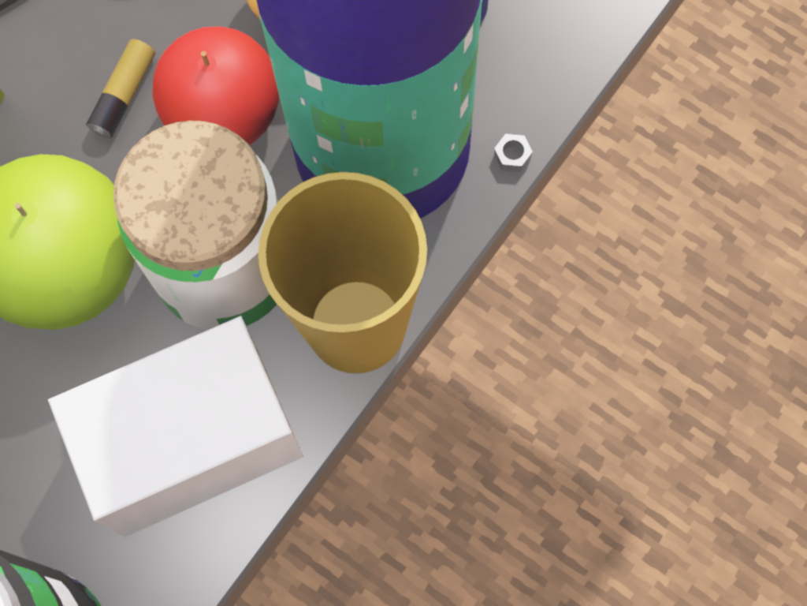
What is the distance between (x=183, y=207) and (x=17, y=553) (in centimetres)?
18.6

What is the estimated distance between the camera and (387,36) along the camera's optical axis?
1.517ft

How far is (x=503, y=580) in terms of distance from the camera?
1.370m

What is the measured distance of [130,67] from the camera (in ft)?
2.157

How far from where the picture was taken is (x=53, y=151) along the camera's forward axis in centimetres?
66.0

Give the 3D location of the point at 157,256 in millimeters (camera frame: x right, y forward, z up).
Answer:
(-100, 537, 19)

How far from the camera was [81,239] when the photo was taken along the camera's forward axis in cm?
57.5

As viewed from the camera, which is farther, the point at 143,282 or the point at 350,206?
the point at 143,282

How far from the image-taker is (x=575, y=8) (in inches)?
26.70

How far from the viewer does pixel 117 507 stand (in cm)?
54.8

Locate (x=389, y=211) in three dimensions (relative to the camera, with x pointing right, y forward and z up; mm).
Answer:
(-6, 548, 38)

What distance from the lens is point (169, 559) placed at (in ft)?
1.972

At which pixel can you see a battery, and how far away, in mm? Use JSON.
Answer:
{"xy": [120, 88], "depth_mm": 654}

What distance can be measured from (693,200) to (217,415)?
1.027 m

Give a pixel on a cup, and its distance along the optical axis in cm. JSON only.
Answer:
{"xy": [345, 267], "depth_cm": 61.6}

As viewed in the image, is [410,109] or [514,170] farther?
[514,170]

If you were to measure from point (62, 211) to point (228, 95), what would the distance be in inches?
3.74

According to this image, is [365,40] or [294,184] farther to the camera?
[294,184]

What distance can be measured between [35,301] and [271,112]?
144 mm
